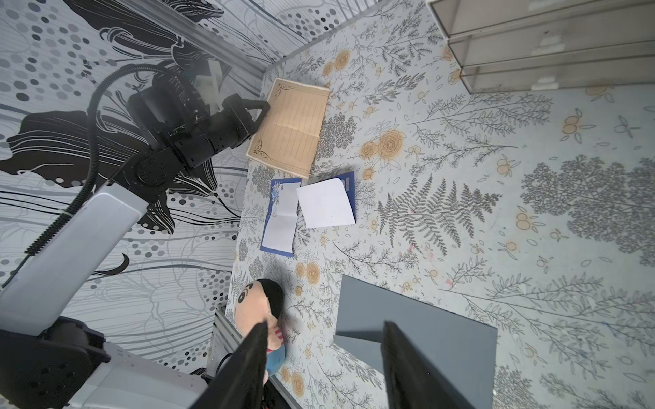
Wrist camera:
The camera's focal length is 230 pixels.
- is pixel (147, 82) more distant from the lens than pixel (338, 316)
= yes
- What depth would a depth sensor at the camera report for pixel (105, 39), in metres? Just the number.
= 0.507
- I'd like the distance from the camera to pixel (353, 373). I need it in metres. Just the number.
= 0.364
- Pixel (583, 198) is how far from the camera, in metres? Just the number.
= 0.214
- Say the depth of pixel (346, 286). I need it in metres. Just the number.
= 0.392
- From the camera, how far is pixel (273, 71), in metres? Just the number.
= 0.666
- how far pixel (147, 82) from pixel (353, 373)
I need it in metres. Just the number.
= 0.745
